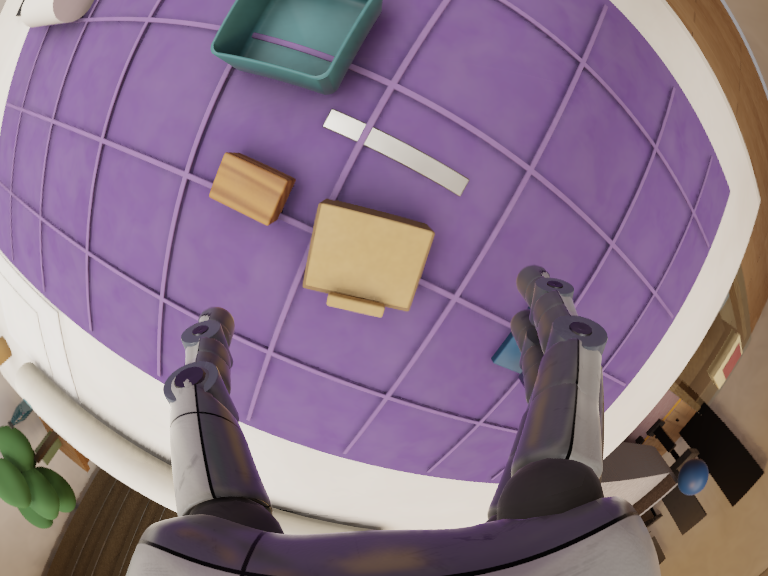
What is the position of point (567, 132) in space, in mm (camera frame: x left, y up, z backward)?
(-175, 148, -214)

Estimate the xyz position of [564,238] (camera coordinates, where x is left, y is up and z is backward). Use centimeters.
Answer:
(-18.4, 5.0, -25.6)

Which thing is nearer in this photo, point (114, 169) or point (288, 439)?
point (114, 169)

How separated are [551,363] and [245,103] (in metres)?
0.272

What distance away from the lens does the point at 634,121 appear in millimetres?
199

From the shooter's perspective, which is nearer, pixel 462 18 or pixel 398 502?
pixel 462 18

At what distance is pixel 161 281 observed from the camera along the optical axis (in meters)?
0.250

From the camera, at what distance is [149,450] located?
406mm

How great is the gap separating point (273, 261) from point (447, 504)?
576 mm

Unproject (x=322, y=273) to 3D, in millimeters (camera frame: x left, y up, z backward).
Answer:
(47, 11, -222)

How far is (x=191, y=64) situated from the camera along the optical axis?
0.172m

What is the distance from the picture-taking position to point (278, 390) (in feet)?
1.036

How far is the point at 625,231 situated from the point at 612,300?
0.292ft

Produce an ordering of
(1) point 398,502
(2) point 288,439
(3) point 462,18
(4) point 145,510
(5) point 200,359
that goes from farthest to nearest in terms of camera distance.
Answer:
(4) point 145,510
(1) point 398,502
(2) point 288,439
(3) point 462,18
(5) point 200,359

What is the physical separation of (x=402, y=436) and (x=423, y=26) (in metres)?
0.456

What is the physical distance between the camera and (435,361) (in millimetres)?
306

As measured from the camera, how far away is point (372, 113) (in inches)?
8.04

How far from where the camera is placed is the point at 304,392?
1.042 feet

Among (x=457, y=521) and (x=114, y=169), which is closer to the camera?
(x=114, y=169)

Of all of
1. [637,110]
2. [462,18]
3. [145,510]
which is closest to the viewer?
[462,18]

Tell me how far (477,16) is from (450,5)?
0.026 metres

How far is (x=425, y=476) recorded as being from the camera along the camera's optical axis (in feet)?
1.394

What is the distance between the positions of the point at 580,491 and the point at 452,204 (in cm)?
23.7
